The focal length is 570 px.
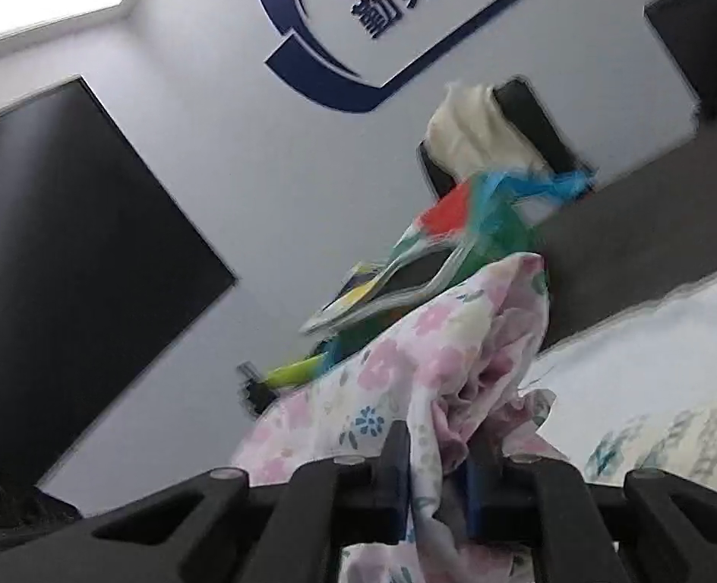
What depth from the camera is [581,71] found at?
2136 mm

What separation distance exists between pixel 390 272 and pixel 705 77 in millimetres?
1077

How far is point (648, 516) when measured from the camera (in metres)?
0.070

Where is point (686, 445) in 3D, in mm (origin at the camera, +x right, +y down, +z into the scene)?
(172, 83, 256)

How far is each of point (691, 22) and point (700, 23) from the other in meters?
0.025

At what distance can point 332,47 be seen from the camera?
253.7cm

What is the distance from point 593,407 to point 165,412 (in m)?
2.052

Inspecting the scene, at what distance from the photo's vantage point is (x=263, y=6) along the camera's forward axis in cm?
254.7

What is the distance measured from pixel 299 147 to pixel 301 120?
14.8cm

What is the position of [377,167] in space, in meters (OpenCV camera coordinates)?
(0.088, -0.610, 2.757)

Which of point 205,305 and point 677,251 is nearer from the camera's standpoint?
point 677,251

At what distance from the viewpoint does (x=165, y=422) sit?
85.90 inches

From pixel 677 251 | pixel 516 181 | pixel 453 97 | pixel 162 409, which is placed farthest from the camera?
pixel 162 409

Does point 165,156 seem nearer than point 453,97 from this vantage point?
No

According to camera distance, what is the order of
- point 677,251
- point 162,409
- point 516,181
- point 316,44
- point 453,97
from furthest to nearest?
point 316,44 → point 162,409 → point 453,97 → point 516,181 → point 677,251

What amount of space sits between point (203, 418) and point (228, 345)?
1.248ft

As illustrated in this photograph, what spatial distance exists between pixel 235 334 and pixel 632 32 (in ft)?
7.216

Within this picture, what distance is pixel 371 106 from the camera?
102.88 inches

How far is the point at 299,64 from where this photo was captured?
264.6 centimetres

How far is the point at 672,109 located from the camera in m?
2.027

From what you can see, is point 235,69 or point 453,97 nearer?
point 453,97

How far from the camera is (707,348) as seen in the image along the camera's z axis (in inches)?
15.27

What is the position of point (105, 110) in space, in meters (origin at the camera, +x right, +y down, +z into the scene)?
(-1.295, -0.894, 2.553)
